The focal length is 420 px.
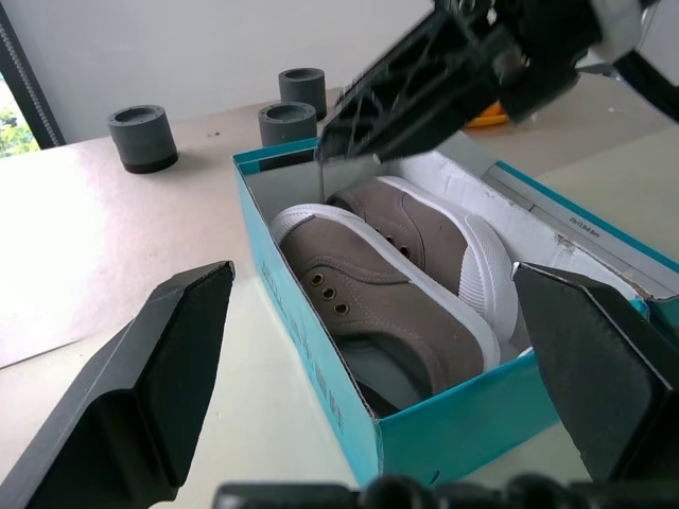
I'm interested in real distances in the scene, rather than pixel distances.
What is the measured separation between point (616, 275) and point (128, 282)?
0.320 metres

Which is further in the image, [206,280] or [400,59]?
[400,59]

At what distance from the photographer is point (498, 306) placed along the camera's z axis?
21.8 cm

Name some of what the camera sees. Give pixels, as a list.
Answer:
- rectangular turquoise cardboard shoebox (456, 423)

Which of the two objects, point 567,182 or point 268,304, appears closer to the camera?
point 268,304

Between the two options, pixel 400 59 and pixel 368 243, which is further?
pixel 368 243

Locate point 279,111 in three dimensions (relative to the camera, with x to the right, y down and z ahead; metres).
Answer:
(-0.067, -0.160, 0.461)

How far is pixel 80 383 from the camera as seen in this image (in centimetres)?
6.1

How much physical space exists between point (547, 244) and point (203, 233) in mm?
278

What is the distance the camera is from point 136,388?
59mm

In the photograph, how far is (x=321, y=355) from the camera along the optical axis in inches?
7.04

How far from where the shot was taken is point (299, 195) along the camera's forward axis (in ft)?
1.015

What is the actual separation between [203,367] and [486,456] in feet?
0.519

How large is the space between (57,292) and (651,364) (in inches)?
14.44

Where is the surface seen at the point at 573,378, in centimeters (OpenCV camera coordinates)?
(4.5, 2.3, 7.9)

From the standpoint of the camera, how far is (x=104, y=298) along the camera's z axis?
0.311 m

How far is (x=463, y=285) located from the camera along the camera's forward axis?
23.5 cm

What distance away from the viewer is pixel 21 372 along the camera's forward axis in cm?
25.8
